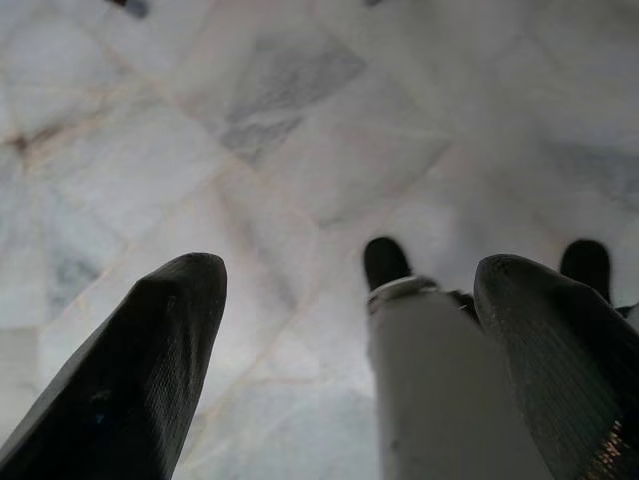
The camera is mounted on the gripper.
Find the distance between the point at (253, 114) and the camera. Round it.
67 cm

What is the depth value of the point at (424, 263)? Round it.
65 cm

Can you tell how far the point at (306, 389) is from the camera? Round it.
67 cm

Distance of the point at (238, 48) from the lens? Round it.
67 cm

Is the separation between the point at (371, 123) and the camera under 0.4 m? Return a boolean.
False

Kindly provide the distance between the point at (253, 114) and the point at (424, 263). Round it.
37 cm

